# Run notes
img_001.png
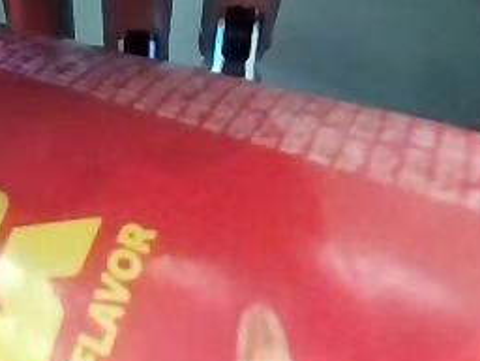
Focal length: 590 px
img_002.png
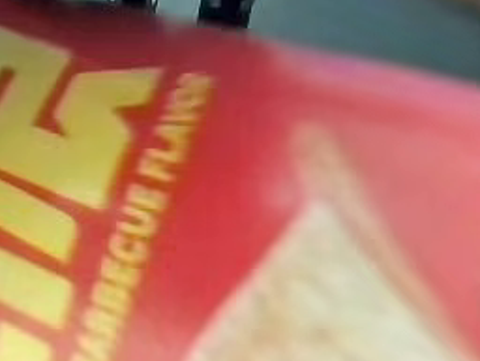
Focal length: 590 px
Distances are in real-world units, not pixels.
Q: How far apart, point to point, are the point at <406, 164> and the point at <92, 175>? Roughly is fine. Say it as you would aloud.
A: Four centimetres.
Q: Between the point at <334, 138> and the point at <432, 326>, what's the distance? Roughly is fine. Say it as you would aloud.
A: Three centimetres.
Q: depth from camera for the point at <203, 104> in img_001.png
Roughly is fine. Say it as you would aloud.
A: Nine centimetres.
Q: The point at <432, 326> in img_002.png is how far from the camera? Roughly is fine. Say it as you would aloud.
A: Nine centimetres.
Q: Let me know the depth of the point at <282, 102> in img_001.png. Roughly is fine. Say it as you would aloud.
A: Ten centimetres.
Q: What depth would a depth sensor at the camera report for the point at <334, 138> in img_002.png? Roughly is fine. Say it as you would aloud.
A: Nine centimetres.
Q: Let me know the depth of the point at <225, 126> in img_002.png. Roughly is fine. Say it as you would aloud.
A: Nine centimetres.
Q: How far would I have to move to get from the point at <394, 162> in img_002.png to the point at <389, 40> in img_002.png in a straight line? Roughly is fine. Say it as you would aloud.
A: Eleven centimetres.
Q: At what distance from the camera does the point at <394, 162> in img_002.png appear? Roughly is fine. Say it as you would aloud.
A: Nine centimetres.
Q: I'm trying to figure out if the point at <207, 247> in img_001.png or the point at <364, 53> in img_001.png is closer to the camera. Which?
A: The point at <207, 247> in img_001.png.
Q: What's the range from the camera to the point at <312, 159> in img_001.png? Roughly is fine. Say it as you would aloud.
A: Nine centimetres.
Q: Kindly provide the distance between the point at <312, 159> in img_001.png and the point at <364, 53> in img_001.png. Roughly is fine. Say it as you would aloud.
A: Twenty-six centimetres.
